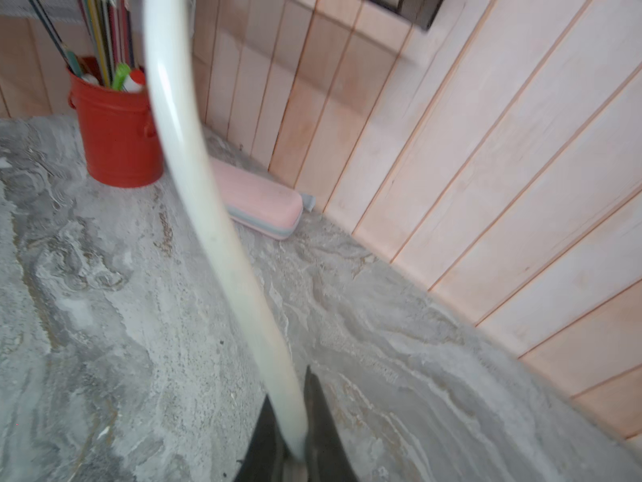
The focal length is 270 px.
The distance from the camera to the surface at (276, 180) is 48 centimeters.
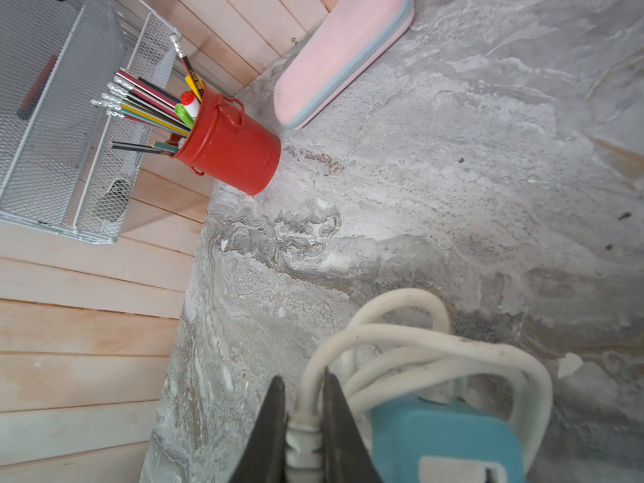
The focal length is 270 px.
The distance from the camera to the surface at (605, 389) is 13 centimeters.
